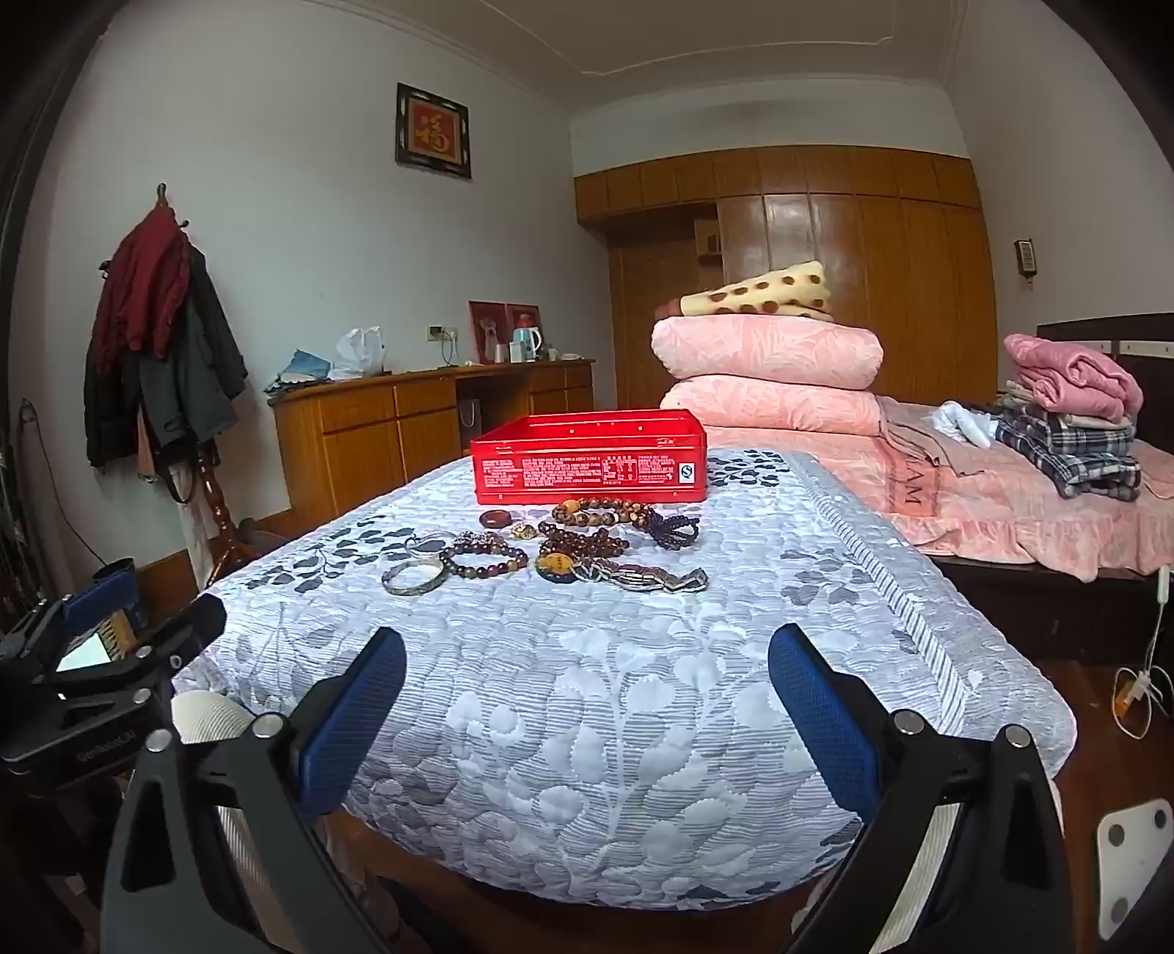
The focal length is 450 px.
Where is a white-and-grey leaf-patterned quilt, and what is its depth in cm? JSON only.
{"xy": [624, 696], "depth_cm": 18.3}
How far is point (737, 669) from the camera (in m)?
0.19
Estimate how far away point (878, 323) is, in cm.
274.2
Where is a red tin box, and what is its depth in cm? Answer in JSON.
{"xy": [591, 458], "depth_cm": 44.4}
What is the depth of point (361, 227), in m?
1.90
